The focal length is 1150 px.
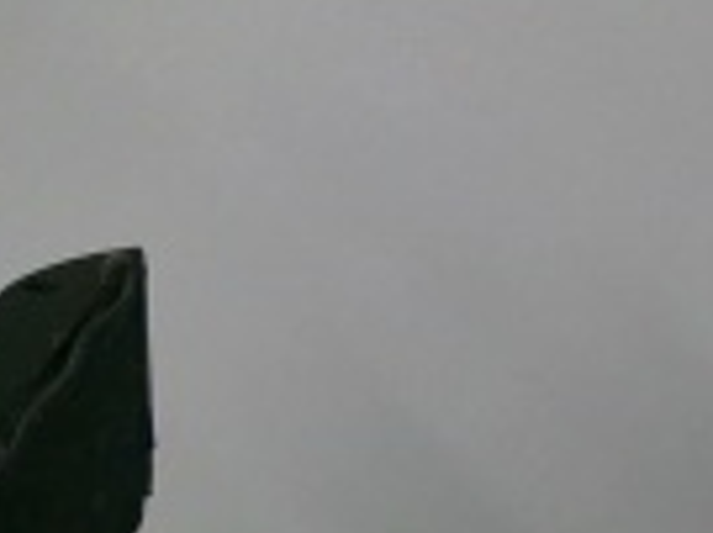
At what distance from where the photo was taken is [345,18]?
0.934ft

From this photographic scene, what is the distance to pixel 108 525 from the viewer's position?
90mm

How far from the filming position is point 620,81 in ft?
0.859

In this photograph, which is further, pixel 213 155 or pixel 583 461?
pixel 213 155

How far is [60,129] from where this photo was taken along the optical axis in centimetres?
27.0

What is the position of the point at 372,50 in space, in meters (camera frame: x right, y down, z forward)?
(0.004, -0.052, 0.276)

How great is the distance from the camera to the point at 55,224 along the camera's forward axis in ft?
0.828

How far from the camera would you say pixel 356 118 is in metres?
0.263

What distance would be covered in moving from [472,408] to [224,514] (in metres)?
0.049

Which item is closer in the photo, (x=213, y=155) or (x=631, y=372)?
(x=631, y=372)

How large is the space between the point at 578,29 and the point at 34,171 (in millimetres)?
132

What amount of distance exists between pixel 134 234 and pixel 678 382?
11.7 centimetres

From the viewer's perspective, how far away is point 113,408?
0.091 metres

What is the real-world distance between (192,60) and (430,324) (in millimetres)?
98

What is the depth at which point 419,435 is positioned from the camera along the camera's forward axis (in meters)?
0.211

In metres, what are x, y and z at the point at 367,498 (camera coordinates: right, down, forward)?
(0.002, 0.041, 0.204)

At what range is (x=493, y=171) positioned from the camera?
0.249m

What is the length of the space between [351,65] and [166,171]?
2.02 inches

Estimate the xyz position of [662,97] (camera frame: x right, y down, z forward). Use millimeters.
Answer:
(70, -38, 257)
